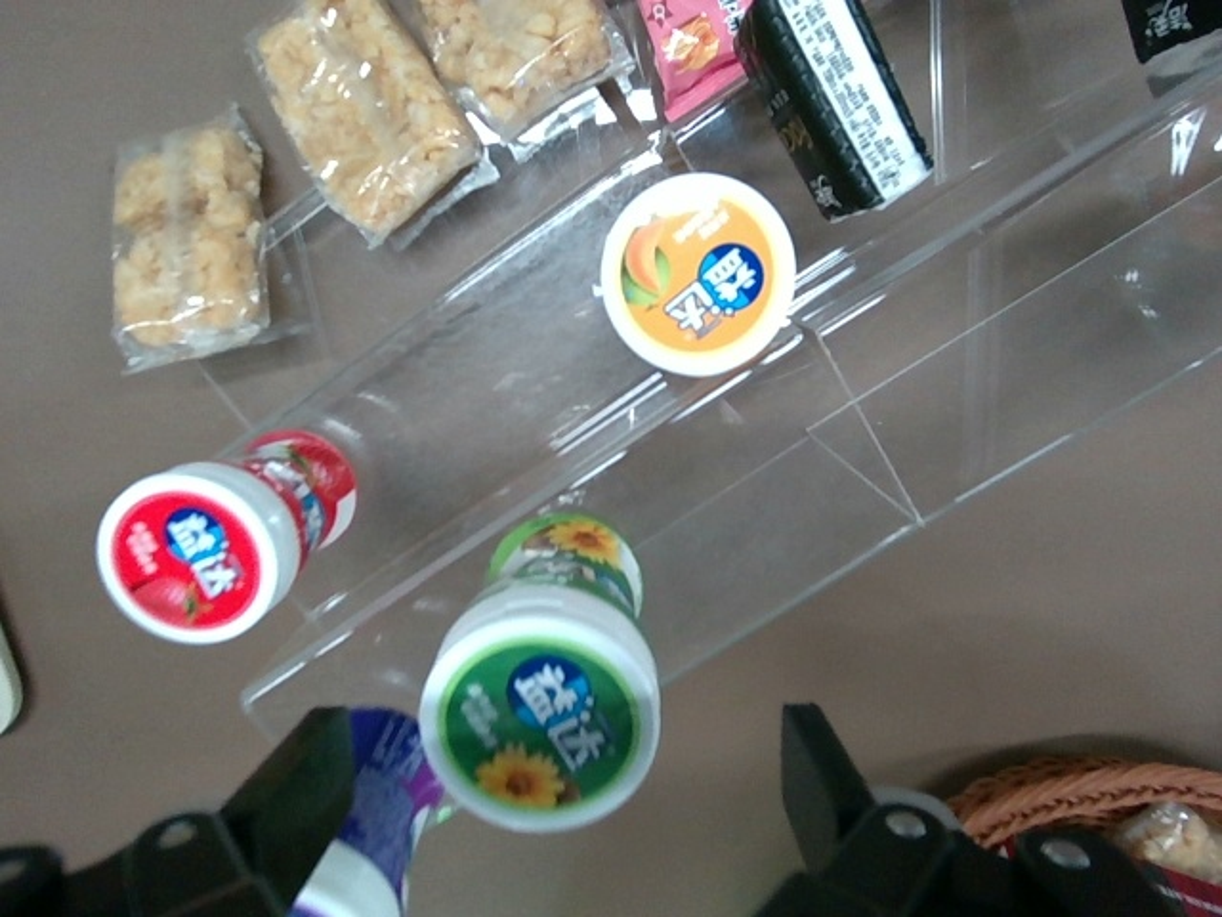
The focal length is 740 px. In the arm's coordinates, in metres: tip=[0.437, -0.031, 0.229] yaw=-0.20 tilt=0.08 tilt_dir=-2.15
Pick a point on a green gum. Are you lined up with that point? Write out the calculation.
Green gum: pixel (541, 707)
Where the gripper would land: (577, 691)
Offset right in the image ~ -0.008 m
Offset up in the image ~ -0.004 m
Image right, in the arm's axes = (cos(yaw), sin(yaw)) = (cos(-0.20), sin(-0.20)) = (0.980, -0.199)
Image up, in the arm's axes = (-sin(yaw), cos(yaw)) = (0.199, 0.980)
Move = offset right * image right + offset up * image up = -0.008 * (0.980, -0.199) + (-0.004) * (0.199, 0.980) = (-0.009, -0.002) m
Target = tip + move = (0.437, -0.031) + (-0.009, -0.002) = (0.428, -0.033) m
Distance to move = sqrt((-0.009)**2 + (-0.002)**2) = 0.009 m
Lined up (within 0.02 m)? 0.009 < 0.02, so yes
